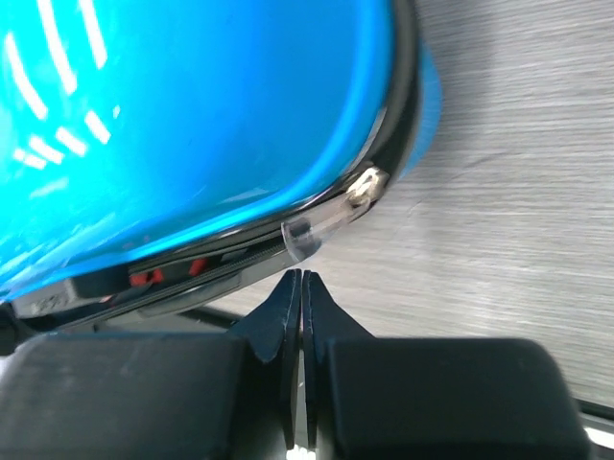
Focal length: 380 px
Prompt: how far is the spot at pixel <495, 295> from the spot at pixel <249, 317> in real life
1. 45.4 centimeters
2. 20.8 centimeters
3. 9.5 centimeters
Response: 2

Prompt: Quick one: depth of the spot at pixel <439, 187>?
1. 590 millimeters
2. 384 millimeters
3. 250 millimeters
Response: 3

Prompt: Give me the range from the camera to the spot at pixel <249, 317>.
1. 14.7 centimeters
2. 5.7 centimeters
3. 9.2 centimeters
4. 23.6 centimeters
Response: 3

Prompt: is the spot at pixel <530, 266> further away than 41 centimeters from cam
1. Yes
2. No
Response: 2

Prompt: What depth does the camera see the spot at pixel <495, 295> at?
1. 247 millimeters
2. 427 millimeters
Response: 1

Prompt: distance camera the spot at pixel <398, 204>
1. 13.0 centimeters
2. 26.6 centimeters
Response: 2

